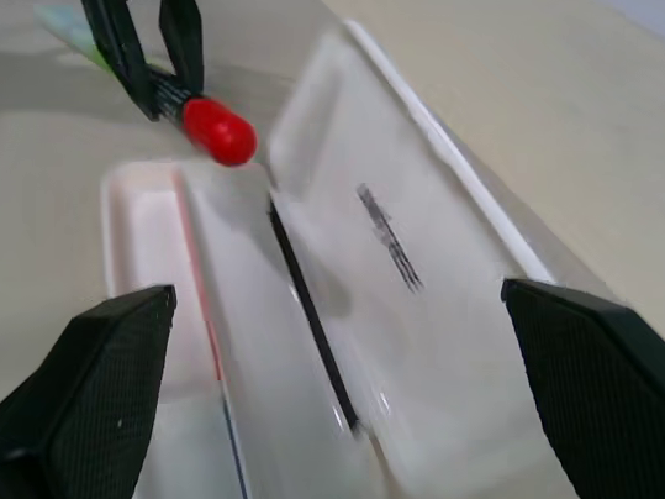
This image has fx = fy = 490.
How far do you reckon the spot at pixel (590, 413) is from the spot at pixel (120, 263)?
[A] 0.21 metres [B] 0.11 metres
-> [A]
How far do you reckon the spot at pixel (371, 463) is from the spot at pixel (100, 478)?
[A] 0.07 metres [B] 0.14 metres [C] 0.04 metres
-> [B]
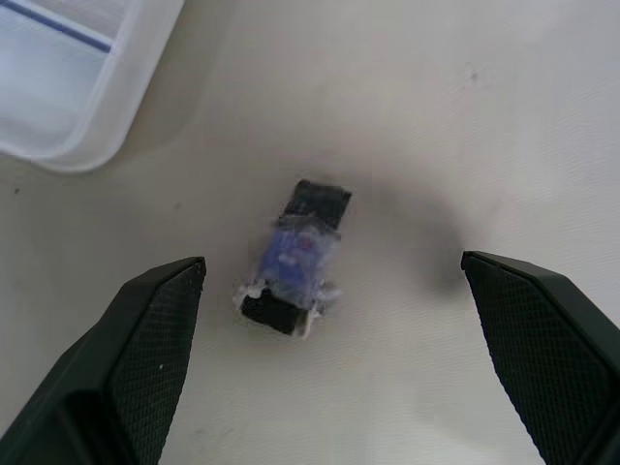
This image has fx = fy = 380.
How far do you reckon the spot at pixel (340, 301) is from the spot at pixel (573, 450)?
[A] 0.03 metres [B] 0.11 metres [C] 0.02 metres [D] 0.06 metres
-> [D]
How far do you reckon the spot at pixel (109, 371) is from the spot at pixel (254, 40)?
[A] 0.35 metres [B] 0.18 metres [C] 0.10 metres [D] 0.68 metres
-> [C]
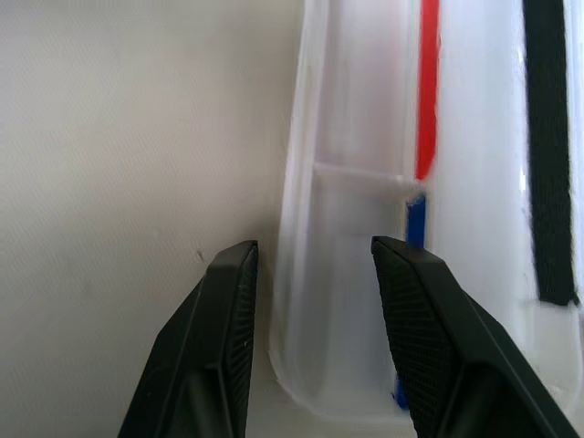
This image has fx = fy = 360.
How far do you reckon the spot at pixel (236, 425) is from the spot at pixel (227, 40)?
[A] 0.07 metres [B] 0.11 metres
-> [B]
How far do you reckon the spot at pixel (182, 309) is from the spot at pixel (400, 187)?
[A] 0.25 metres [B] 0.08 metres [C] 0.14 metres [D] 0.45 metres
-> [B]
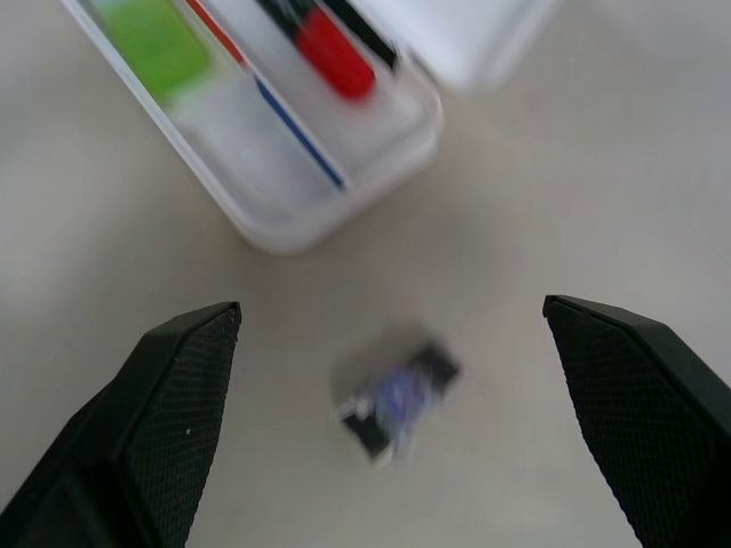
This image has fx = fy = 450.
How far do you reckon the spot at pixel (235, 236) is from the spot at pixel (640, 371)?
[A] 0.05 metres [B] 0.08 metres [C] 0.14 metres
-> [C]
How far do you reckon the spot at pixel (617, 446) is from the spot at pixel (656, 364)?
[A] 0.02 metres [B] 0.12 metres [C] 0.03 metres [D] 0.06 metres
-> [A]
